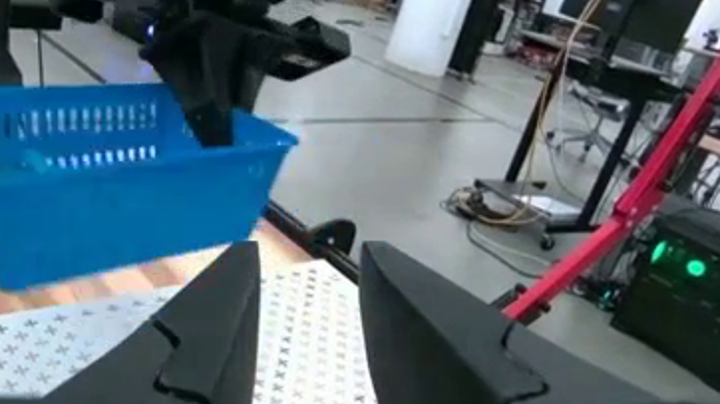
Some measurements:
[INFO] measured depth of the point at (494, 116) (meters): 5.60
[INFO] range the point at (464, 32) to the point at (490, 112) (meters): 0.89
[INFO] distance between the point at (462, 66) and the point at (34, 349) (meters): 6.10
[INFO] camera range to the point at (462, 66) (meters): 6.16
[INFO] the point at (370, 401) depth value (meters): 0.37
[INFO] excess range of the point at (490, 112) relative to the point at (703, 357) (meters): 2.81
